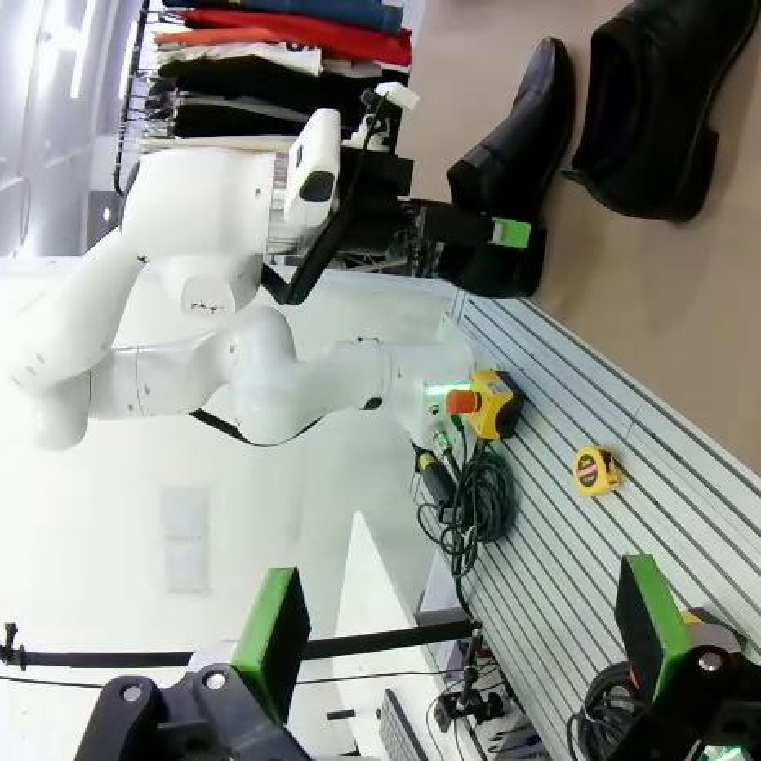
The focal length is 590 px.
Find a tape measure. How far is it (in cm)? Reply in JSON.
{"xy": [598, 477], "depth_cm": 67.5}
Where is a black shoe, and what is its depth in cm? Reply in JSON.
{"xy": [667, 53], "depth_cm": 31.3}
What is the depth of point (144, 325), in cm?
174.5
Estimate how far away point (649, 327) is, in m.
0.443
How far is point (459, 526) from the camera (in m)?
0.978
